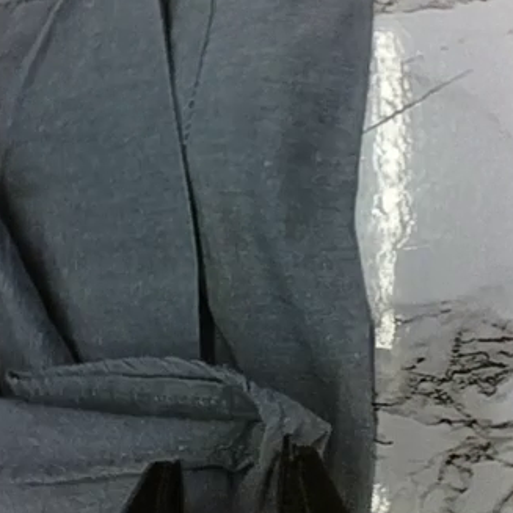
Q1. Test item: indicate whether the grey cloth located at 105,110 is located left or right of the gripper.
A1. left

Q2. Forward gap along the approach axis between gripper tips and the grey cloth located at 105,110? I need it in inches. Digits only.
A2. 4.2

